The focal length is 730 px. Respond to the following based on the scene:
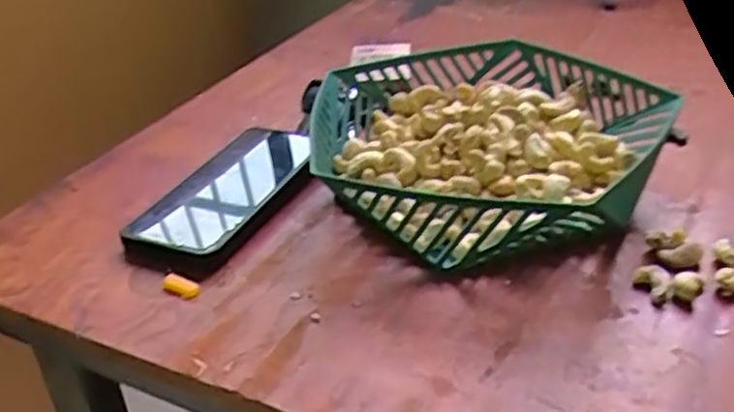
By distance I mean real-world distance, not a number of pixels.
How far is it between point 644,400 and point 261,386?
18.4 cm

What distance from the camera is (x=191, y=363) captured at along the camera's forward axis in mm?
385

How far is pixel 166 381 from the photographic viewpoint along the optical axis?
394 mm

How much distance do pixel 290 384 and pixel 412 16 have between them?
0.50 meters

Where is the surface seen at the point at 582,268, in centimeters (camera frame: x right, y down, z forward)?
(12.5, 3.6, 42.8)

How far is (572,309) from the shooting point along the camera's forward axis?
397 mm

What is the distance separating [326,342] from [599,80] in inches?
10.81

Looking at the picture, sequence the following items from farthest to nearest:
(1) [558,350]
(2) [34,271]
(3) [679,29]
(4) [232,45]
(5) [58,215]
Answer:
(4) [232,45], (3) [679,29], (5) [58,215], (2) [34,271], (1) [558,350]

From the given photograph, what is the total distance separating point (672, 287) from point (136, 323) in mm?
297

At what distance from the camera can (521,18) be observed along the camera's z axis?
752mm

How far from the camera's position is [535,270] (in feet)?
1.39

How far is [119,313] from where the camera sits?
0.42m

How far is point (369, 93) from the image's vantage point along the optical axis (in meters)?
0.56

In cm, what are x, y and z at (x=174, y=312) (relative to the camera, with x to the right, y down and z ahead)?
(-11.0, 6.1, 42.1)

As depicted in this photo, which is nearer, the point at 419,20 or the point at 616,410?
the point at 616,410

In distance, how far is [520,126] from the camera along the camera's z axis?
0.47 meters

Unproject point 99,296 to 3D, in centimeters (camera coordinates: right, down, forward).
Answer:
(-16.0, 5.4, 44.0)

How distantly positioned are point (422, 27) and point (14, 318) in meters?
0.49

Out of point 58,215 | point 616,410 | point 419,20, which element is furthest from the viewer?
point 419,20

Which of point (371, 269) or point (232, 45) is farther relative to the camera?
point (232, 45)

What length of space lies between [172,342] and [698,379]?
271mm

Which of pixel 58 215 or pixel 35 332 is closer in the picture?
pixel 35 332

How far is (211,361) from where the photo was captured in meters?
0.39
